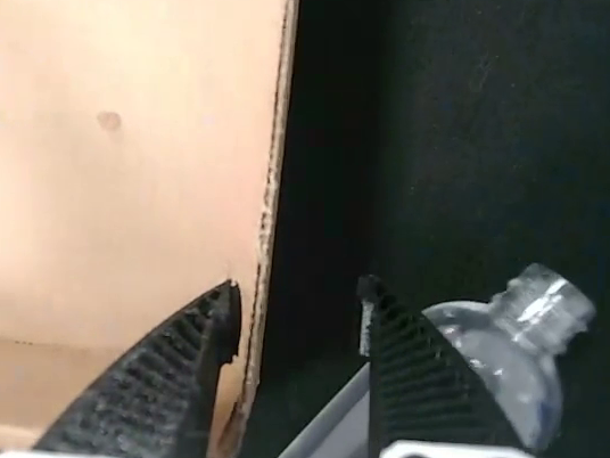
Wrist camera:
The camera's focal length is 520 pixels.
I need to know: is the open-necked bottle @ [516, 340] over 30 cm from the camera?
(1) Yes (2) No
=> 2
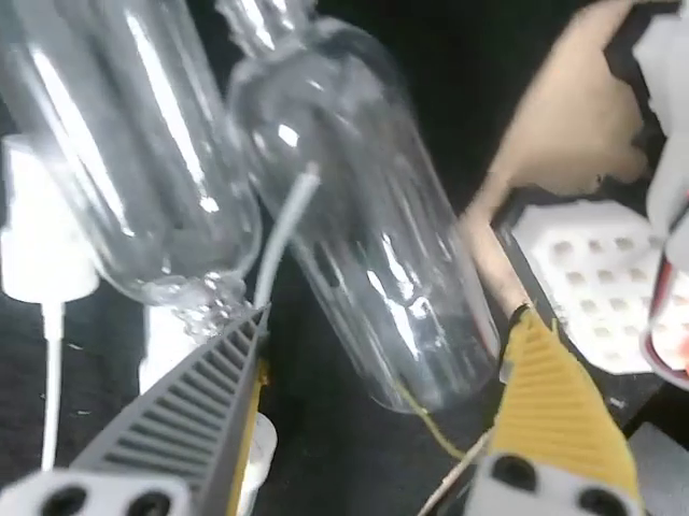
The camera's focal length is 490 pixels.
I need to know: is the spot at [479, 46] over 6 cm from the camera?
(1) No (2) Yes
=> 2
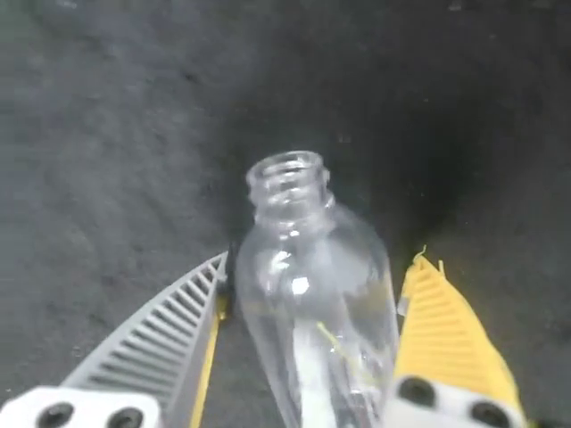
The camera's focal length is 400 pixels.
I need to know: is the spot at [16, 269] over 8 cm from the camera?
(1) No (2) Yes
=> 2
